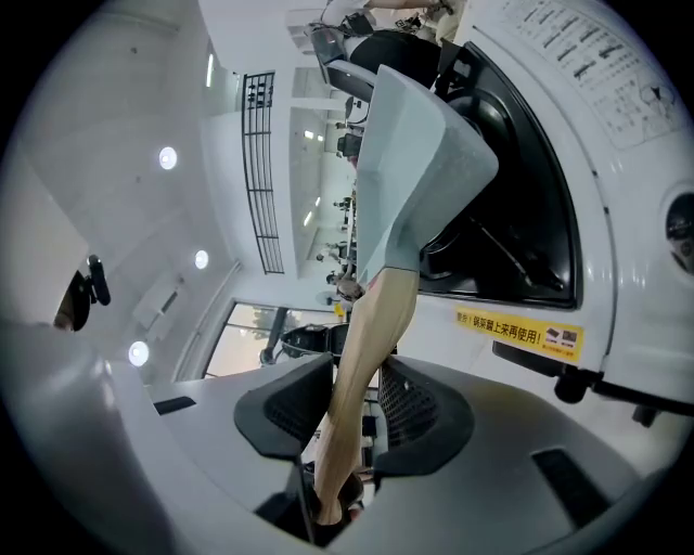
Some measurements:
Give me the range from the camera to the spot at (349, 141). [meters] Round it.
2.7

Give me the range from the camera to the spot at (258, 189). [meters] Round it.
3.7

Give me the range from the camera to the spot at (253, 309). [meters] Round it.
4.8

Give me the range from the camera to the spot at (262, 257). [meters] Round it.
5.1

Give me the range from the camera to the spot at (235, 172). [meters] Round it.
3.3

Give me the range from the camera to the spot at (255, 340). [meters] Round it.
4.1

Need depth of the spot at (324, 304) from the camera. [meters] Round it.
4.8

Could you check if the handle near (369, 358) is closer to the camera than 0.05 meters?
No.

